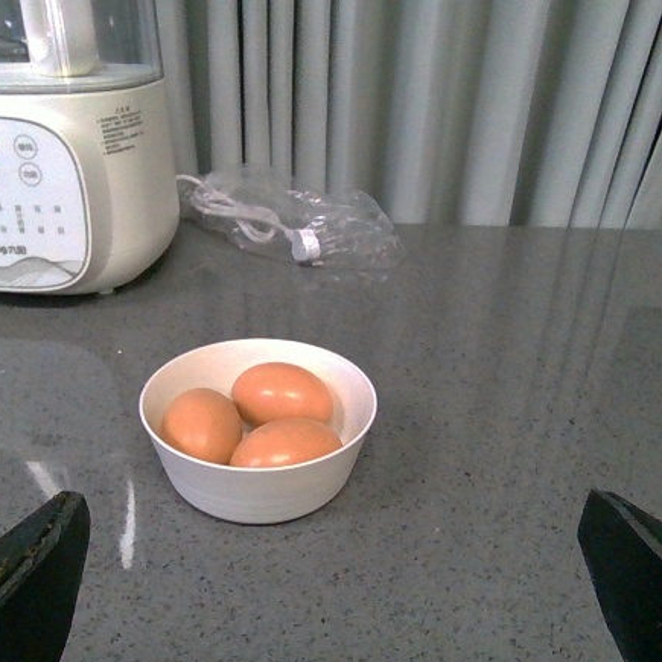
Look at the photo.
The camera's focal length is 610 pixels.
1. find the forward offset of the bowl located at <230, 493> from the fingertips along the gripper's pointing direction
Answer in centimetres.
around 13.6cm
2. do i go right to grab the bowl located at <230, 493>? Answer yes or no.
no
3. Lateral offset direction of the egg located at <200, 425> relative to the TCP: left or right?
left
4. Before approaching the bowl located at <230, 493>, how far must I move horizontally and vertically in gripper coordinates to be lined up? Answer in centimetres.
left by 2.8cm and down by 11.6cm
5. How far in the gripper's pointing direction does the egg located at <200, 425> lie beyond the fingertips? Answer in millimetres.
around 171mm
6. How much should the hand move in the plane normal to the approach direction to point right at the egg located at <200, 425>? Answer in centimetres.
left by 4.5cm and down by 10.3cm
